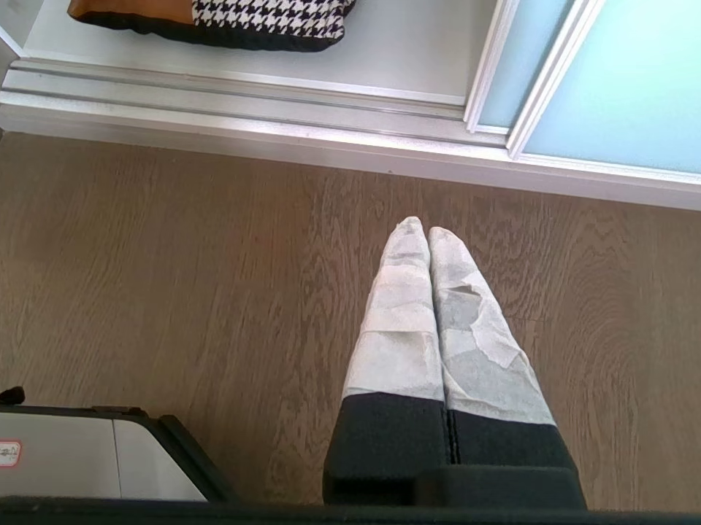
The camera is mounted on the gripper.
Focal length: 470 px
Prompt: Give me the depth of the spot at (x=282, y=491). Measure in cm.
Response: 64.5

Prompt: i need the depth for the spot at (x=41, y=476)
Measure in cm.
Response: 43.2

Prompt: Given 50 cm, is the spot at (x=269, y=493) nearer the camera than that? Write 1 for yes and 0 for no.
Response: 0

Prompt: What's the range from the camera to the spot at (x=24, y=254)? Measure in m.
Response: 0.761

